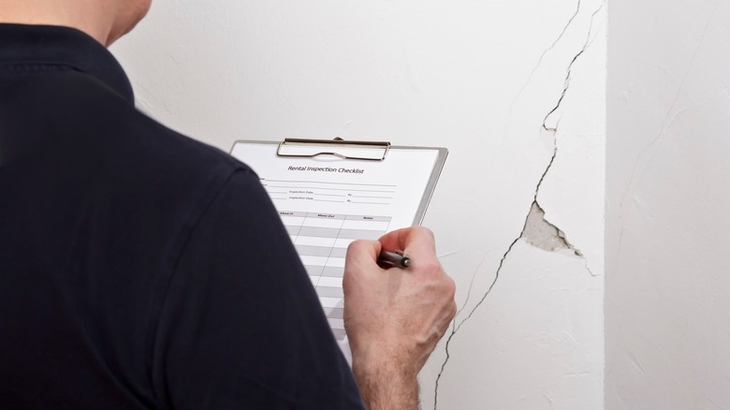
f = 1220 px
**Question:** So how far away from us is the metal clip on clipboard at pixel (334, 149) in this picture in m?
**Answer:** ~1.34 m

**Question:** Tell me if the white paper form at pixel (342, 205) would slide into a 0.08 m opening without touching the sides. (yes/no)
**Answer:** no

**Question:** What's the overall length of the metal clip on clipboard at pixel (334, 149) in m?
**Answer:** ~0.12 m

